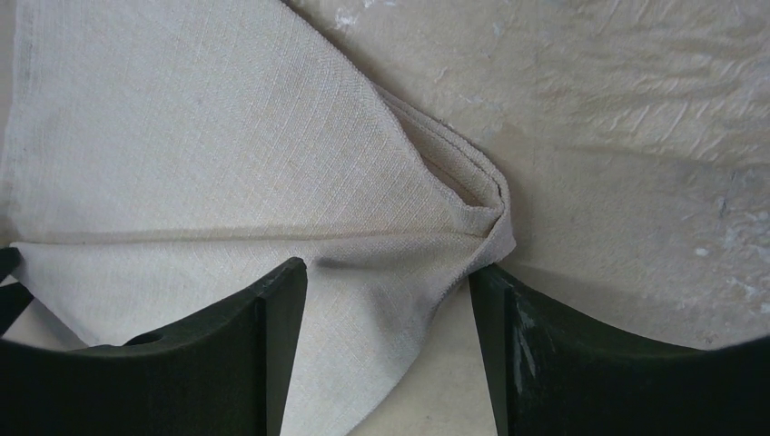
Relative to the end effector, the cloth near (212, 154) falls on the left.
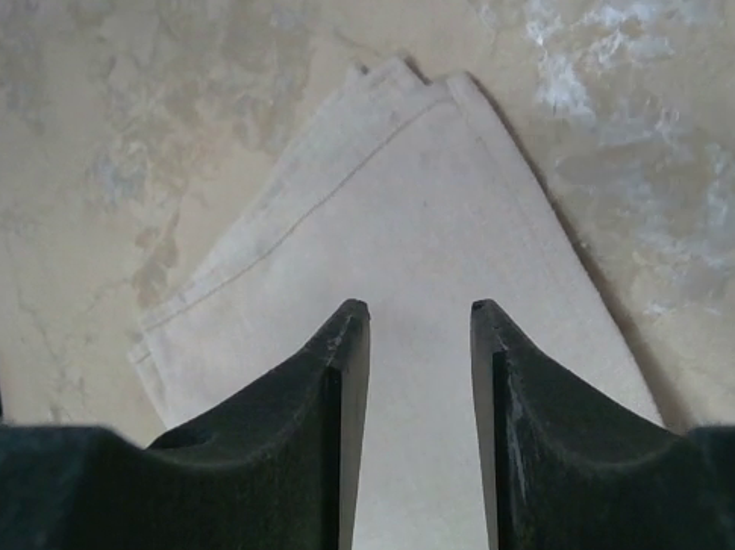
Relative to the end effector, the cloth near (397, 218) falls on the left.
